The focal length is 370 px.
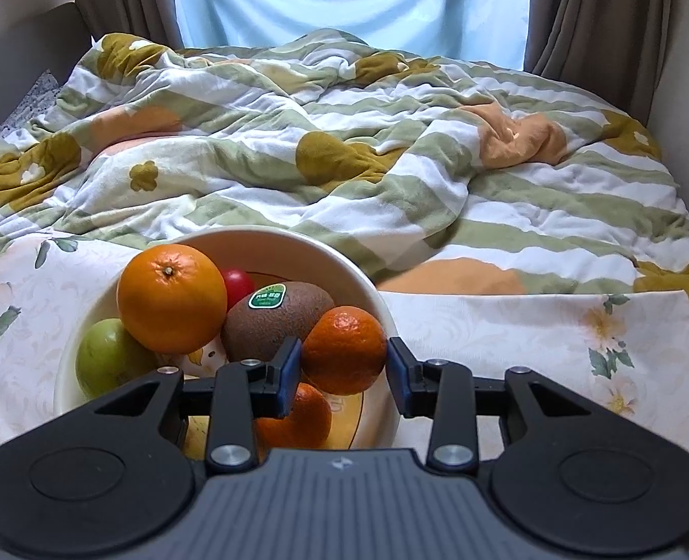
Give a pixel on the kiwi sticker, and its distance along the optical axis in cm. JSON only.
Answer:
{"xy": [268, 297], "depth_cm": 18.2}

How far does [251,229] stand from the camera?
228 millimetres

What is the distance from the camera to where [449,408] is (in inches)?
2.97

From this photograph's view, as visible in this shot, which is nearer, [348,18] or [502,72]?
[502,72]

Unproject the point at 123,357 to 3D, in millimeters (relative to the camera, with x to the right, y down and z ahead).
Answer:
(-108, 40, 160)

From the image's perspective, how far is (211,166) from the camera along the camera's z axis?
23.56 inches

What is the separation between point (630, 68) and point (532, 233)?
0.862 m

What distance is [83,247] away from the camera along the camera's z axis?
29.0cm

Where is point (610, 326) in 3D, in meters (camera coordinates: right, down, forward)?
(0.177, 0.034, 0.206)

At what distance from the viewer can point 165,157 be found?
0.602 m

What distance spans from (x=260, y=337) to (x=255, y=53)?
3.673ft

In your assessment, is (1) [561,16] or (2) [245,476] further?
(1) [561,16]

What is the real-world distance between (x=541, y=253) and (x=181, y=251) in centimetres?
42.6

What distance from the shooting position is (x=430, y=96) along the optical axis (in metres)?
0.722

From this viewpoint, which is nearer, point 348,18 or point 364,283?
point 364,283

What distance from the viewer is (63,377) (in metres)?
0.167

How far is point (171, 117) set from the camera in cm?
69.4

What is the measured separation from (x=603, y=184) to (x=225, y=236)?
0.635 m
